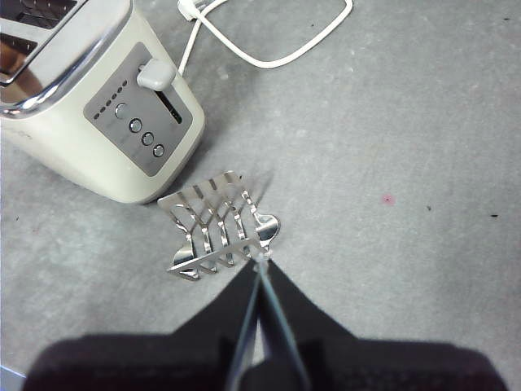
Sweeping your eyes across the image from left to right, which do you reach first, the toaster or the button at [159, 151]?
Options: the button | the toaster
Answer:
the toaster
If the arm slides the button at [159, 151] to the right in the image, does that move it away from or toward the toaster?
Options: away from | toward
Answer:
away from
